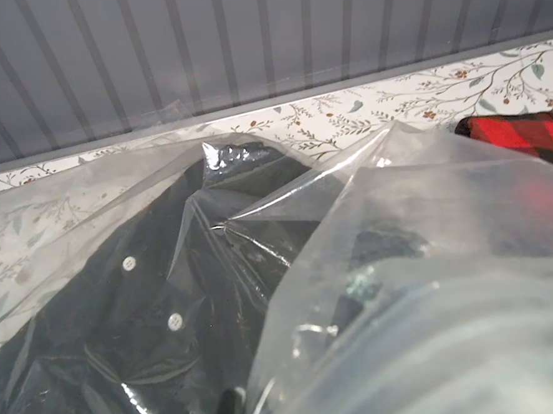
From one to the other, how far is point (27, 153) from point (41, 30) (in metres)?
0.193

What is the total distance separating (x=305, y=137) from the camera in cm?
53.6

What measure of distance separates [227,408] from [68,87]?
54.2 centimetres

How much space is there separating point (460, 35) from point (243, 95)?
32.3 cm

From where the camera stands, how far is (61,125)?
55.9 cm

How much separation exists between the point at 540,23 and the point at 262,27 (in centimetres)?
41.8

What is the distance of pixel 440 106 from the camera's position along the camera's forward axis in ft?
1.802

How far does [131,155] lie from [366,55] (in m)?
0.354

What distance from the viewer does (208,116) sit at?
1.890ft

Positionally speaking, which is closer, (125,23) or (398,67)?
(125,23)

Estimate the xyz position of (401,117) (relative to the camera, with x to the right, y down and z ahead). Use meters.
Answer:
(0.155, -0.107, 0.541)

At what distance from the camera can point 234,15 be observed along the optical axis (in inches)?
19.97

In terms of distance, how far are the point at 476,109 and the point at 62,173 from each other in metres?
0.531

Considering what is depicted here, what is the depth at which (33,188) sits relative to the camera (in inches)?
19.66

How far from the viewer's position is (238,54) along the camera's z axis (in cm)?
54.8

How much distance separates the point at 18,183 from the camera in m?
0.535

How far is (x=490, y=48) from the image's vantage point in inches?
24.46

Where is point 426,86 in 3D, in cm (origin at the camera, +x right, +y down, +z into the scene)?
(19.7, -15.3, 57.3)

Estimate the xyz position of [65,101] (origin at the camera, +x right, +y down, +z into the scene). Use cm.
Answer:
(-28.6, -13.3, 53.3)
